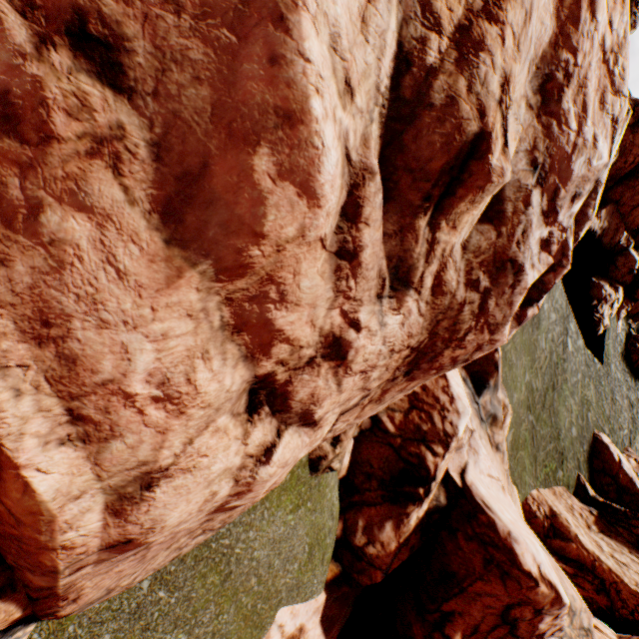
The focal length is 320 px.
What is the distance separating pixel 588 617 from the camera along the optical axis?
976 cm

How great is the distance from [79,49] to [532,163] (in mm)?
3371

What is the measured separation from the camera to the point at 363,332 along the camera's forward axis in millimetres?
2600

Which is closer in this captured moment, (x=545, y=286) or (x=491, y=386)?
(x=545, y=286)

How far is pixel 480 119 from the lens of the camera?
222 centimetres

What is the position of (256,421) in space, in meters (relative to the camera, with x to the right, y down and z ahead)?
(-0.50, 0.81, 2.54)

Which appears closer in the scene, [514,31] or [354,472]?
[514,31]

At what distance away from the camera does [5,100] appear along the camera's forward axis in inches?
52.5

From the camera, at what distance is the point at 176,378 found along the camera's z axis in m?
1.94

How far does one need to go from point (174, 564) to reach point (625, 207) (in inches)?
2289

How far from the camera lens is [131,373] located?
1.78 m

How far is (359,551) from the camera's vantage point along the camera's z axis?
6941 mm

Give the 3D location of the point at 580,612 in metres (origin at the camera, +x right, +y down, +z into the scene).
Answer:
(7.88, 8.84, 9.64)

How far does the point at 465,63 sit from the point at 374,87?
0.69m

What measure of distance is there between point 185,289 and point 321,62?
136 cm

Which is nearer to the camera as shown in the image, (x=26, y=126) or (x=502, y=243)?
(x=26, y=126)

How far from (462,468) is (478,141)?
347 inches

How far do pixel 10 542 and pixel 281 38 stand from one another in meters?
3.43

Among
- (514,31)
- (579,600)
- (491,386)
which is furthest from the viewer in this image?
(491,386)

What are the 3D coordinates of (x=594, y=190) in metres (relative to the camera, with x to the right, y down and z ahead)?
(2.94, -1.38, 3.42)

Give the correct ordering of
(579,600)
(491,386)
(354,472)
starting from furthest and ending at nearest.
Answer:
(491,386) > (579,600) > (354,472)

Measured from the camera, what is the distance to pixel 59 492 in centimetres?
181

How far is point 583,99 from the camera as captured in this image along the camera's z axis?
2.95m
